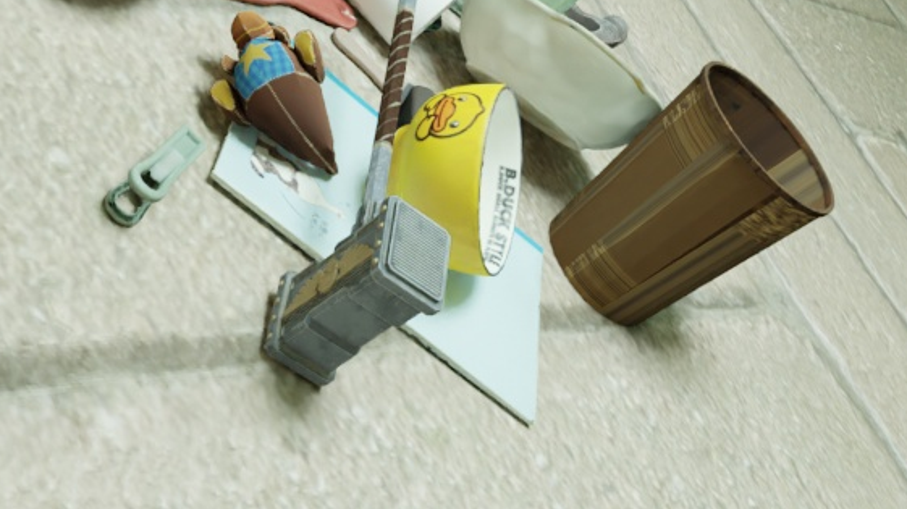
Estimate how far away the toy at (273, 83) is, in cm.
89.5
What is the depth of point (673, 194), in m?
1.00
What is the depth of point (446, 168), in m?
0.88
